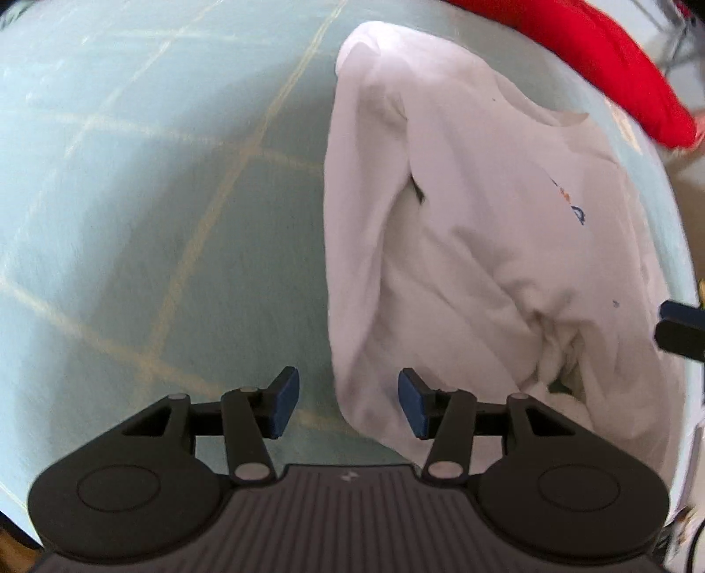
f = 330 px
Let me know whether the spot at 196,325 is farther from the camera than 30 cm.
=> Nope
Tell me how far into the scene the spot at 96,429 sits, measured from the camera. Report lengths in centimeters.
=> 11.4 cm
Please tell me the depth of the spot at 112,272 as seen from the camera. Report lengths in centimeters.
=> 13.3 cm
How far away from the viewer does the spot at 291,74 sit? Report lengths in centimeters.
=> 18.8 cm
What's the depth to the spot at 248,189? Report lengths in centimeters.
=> 15.9 cm
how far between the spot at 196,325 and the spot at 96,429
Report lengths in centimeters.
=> 7.6 cm
